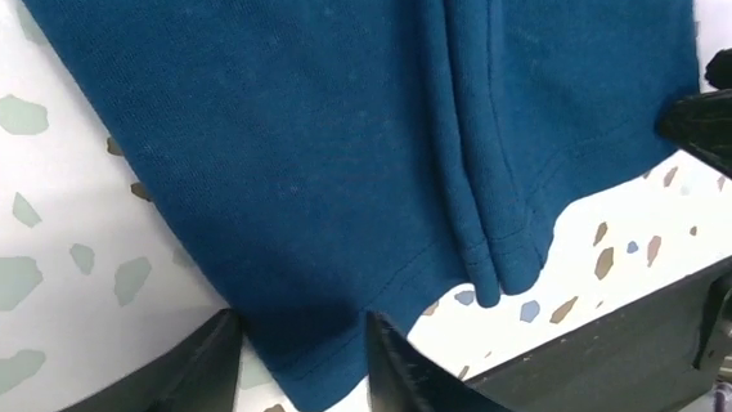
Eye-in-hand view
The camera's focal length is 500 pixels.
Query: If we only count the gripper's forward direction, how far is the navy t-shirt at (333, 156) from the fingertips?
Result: 0.030 metres
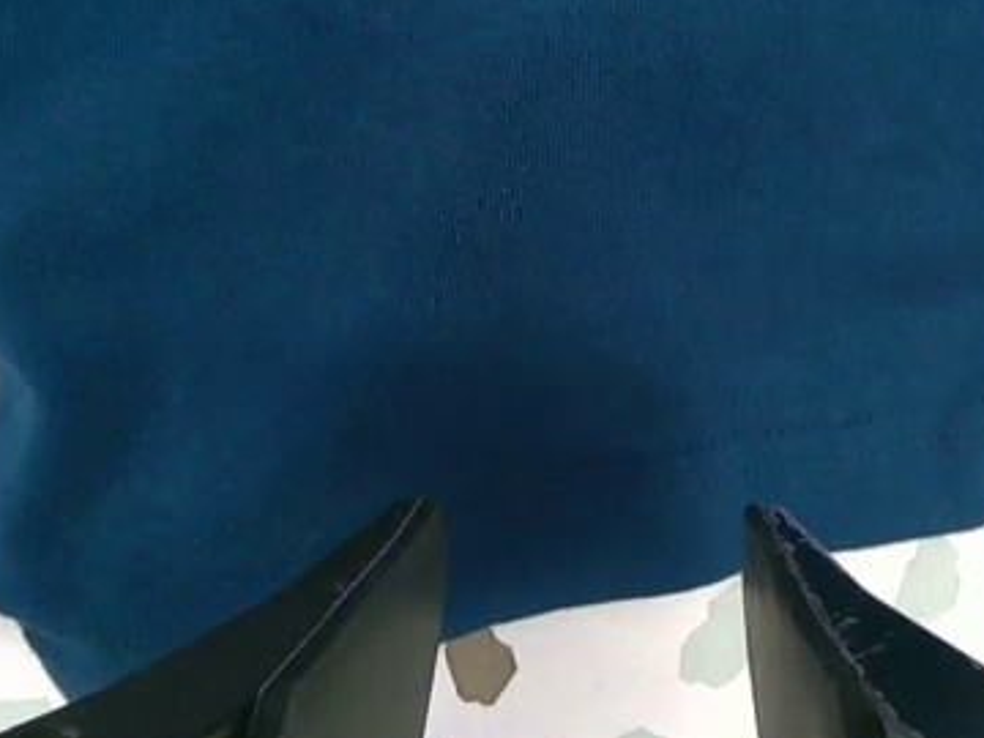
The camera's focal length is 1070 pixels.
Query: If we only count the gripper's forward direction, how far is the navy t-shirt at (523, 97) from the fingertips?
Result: 0.042 metres
